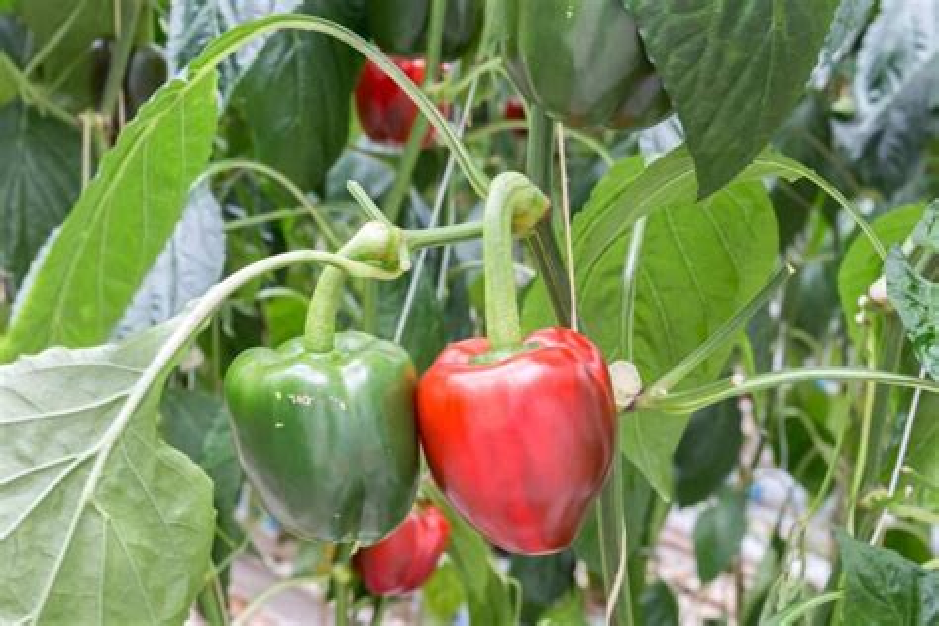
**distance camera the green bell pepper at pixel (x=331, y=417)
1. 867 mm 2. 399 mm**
1.

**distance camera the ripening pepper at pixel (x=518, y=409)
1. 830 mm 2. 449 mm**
1.

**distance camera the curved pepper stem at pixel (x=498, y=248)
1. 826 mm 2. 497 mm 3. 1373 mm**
1.

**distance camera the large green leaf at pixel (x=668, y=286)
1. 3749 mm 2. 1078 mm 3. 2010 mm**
2.

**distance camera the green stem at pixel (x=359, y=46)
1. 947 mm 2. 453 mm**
1.

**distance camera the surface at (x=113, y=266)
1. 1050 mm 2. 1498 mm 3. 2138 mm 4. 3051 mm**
1.

